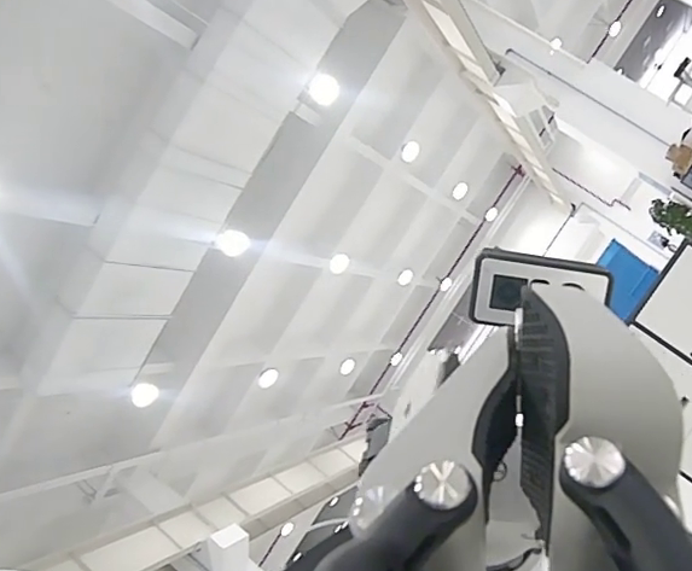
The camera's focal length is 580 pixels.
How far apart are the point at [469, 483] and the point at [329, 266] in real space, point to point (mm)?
~5943mm

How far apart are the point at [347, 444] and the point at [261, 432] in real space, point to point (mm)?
~1784mm

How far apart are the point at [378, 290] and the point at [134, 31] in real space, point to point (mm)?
~3822mm

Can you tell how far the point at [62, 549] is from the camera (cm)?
Approximately 556.3cm.

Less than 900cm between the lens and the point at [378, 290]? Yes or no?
yes

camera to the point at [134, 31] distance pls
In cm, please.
Looks like 368.0cm.

